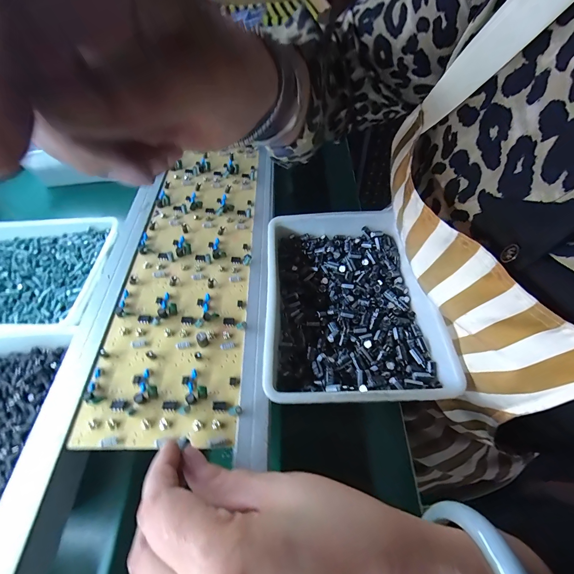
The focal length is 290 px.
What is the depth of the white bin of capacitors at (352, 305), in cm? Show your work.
Opposite edges: (263, 371), (464, 372)
True size ~ 19.6 cm
Size in pixels = sqrt((464 - 263)**2 + (372 - 371)**2) = 201 px
Depth = focal length * true size / size in pixels = 290 * 19.6 / 201 = 28.3 cm
